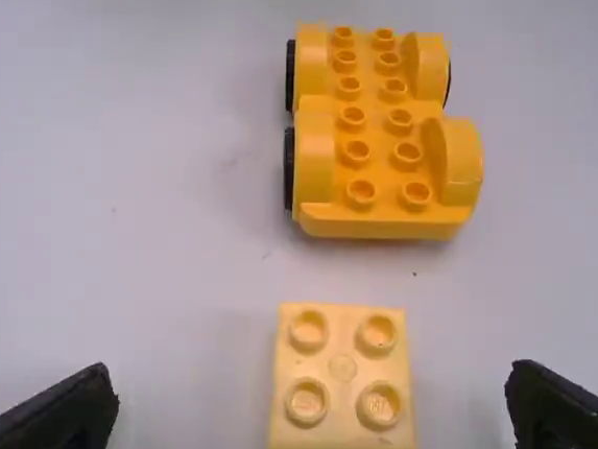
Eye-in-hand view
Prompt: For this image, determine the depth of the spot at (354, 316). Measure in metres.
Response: 0.099 metres.

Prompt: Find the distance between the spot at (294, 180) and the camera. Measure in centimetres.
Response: 11.8 centimetres.

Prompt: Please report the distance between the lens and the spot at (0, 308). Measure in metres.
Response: 0.118 metres.

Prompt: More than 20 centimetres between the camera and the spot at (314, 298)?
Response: Nope.

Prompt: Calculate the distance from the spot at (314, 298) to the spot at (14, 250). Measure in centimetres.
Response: 9.6 centimetres.

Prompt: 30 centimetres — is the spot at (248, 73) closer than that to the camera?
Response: Yep.

